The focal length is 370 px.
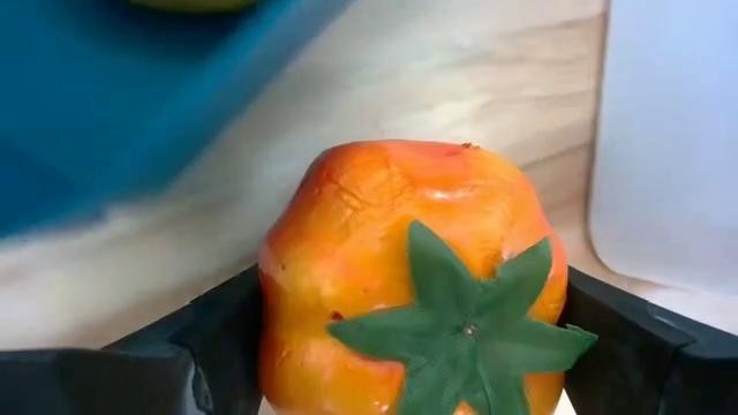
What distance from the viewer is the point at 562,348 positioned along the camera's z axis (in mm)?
73

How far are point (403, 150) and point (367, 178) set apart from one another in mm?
10

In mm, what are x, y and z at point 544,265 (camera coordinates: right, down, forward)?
(33, 11, 72)

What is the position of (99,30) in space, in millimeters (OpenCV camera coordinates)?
(-78, -52, 106)

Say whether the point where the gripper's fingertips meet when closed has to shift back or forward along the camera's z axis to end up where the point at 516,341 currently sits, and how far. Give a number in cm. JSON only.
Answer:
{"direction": "back", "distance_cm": 3.9}

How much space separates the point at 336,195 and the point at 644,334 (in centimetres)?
6.0

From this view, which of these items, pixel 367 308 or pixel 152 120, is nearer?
pixel 367 308

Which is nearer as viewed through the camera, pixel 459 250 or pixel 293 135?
pixel 459 250

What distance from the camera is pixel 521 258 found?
71 millimetres

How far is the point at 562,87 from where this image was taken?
16.2cm

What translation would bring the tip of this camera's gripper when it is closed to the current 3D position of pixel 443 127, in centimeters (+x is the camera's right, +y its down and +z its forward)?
(1.7, -5.1, 3.3)

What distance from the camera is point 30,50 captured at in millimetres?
101

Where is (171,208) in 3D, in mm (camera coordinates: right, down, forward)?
(-61, -1, 112)

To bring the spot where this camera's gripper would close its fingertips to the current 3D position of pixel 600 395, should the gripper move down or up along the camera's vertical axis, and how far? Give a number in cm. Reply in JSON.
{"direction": "down", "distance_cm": 1.9}

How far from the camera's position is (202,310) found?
0.238ft

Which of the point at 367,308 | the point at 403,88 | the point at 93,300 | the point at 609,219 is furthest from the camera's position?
the point at 609,219

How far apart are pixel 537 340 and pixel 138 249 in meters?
0.108

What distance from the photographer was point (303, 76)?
126 millimetres

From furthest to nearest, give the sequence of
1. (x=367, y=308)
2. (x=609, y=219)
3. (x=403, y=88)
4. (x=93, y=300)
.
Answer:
(x=609, y=219)
(x=403, y=88)
(x=93, y=300)
(x=367, y=308)

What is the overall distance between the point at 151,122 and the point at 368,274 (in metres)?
0.085

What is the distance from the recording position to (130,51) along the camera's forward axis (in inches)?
4.25

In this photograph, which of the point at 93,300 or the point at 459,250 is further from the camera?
the point at 93,300

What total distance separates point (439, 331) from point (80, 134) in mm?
110

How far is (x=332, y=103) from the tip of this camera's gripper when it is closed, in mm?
64

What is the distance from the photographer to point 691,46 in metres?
0.184

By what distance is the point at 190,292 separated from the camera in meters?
0.113

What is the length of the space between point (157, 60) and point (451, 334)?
112mm
